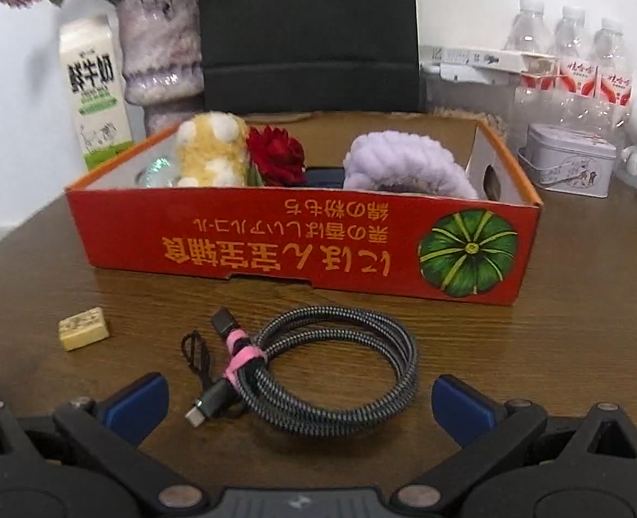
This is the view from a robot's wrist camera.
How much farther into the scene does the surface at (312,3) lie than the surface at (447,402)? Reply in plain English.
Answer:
The offset in depth of the surface at (312,3) relative to the surface at (447,402) is 264 millimetres.
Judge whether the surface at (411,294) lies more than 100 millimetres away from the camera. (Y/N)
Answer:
Y.
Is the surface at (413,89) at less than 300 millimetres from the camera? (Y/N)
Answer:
N.
